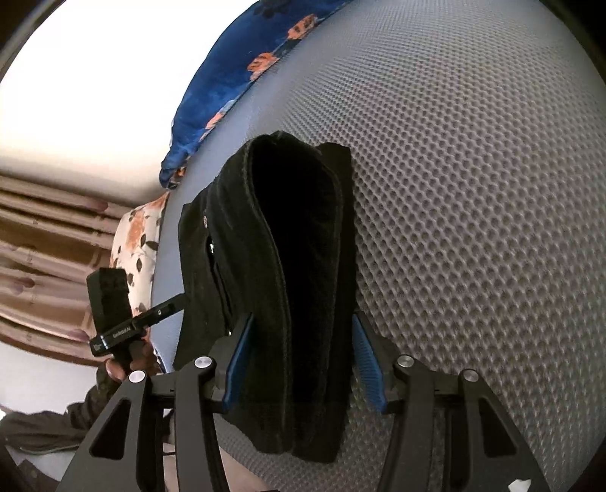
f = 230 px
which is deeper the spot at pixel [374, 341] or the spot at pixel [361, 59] spot at pixel [361, 59]
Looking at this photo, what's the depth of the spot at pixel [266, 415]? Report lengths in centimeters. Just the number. 10.4
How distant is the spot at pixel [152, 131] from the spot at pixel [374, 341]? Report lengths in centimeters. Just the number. 83.2
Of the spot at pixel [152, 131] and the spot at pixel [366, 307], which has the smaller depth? spot at pixel [366, 307]
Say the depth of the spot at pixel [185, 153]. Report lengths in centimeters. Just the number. 55.9
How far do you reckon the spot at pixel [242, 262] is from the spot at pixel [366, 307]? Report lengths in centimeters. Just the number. 6.9
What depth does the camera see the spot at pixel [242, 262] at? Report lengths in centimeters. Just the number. 11.7
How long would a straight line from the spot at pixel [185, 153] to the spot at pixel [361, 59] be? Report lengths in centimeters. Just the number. 57.1
